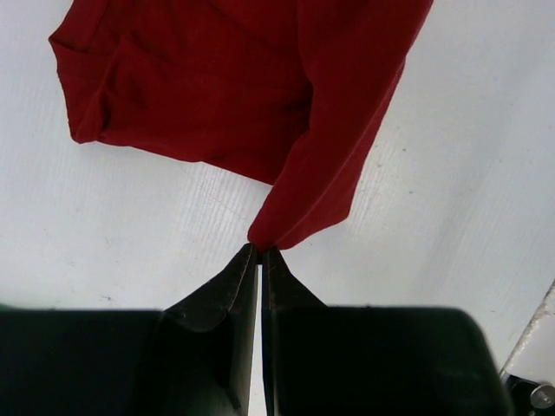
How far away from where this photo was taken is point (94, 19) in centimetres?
26.3

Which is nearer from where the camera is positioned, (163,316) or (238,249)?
(163,316)

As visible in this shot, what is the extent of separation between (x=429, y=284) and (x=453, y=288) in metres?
0.024

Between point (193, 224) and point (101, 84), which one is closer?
point (101, 84)

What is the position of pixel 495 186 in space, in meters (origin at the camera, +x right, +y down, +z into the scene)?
(0.202, -0.024, 0.306)

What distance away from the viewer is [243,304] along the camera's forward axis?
0.082 m

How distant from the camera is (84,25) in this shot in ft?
0.867

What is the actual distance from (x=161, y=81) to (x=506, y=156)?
306 millimetres

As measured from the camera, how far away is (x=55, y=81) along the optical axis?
282mm

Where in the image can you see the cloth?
(295, 130)

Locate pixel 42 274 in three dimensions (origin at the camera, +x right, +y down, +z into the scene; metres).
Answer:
(-0.225, 0.059, 0.326)

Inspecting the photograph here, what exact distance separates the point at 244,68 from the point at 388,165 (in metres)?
0.148

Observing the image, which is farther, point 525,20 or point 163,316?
point 525,20

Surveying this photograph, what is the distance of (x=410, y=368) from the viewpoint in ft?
0.097

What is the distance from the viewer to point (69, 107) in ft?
0.923

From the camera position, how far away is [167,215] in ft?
1.024

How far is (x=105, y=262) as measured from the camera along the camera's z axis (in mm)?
324

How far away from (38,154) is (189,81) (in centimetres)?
15.2
